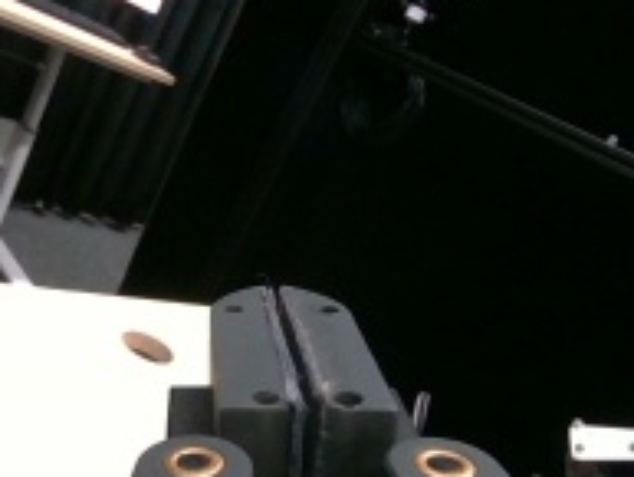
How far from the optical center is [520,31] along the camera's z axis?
1.63 m

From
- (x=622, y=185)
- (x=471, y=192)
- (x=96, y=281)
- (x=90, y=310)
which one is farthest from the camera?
(x=96, y=281)

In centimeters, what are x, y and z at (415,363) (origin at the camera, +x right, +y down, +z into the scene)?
(21.6, 28.4, 164.3)

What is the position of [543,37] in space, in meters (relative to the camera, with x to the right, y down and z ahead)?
(0.457, -0.409, 1.596)

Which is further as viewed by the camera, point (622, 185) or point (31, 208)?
point (31, 208)

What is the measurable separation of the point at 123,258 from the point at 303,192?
1.01 meters

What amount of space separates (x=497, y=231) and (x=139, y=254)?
0.84m

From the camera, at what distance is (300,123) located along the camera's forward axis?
1.81 meters

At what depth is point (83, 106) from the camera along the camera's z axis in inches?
98.34

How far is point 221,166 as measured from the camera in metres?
1.79

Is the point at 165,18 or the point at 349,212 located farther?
the point at 165,18

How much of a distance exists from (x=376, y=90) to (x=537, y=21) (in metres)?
0.39

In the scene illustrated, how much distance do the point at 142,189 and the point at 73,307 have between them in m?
2.30

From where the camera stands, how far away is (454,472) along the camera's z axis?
7.3 centimetres

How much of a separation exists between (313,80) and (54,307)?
131.7cm

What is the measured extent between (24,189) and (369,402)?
104.55 inches

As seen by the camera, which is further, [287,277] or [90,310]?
[287,277]

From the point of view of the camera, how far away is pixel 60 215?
2.67 meters

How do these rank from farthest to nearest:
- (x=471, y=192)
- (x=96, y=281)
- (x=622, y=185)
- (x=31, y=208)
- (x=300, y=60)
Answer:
(x=31, y=208)
(x=96, y=281)
(x=300, y=60)
(x=471, y=192)
(x=622, y=185)

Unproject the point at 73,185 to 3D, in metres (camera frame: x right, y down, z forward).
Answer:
(-0.922, -0.201, 2.626)

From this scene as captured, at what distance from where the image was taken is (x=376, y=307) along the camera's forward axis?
1733 millimetres

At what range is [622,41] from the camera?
1.50 metres

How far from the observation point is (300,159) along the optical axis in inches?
73.30
